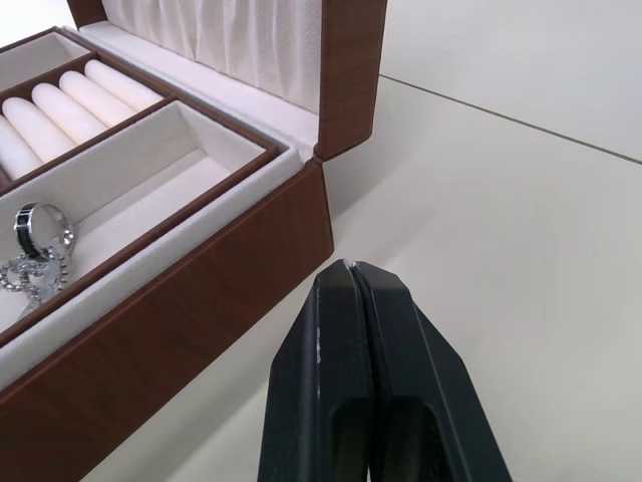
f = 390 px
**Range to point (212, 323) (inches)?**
5.5 inches

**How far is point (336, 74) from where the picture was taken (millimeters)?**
121 millimeters

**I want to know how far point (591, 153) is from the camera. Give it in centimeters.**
19.3 centimeters

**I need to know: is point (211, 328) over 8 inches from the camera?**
no

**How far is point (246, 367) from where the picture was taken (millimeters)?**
146 millimeters

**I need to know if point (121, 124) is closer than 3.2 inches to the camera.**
no

